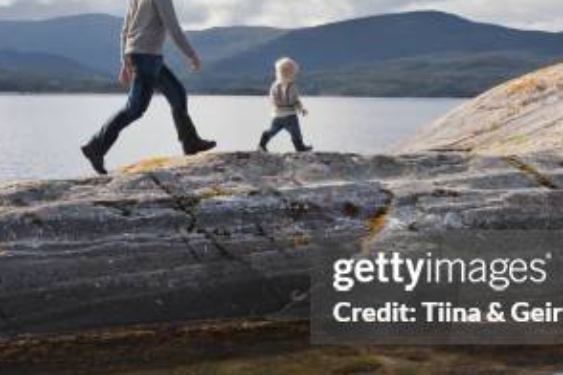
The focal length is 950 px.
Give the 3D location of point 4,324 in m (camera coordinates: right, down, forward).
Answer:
(-4.18, 2.08, 14.15)

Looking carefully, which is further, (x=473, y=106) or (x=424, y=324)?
(x=473, y=106)

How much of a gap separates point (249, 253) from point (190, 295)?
125 cm

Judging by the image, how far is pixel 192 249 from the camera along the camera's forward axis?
50.4ft

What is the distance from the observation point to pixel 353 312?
52.3 ft

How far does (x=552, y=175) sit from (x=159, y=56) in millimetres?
7744

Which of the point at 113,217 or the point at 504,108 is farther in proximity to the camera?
the point at 504,108

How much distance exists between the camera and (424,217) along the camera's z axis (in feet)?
55.2

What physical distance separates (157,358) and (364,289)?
4097 mm

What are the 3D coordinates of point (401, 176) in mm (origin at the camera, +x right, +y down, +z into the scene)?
(2245, -203, 18166)

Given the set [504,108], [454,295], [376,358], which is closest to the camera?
[376,358]

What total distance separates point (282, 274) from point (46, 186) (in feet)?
14.0

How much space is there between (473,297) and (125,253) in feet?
20.4

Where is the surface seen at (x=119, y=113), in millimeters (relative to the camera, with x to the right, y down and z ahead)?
(-2966, -1350, 17204)

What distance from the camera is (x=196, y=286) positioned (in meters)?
15.3

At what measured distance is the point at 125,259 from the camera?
49.2 ft

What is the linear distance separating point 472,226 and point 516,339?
2.16 metres

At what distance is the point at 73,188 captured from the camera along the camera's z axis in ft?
52.8

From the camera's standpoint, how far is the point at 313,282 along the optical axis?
1606 centimetres

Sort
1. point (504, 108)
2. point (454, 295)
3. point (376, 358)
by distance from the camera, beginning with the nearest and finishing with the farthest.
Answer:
point (376, 358), point (454, 295), point (504, 108)

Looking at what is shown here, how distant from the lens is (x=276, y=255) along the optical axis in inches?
626

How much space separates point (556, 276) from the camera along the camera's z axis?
17.2 meters

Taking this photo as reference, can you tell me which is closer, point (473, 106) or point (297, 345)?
point (297, 345)
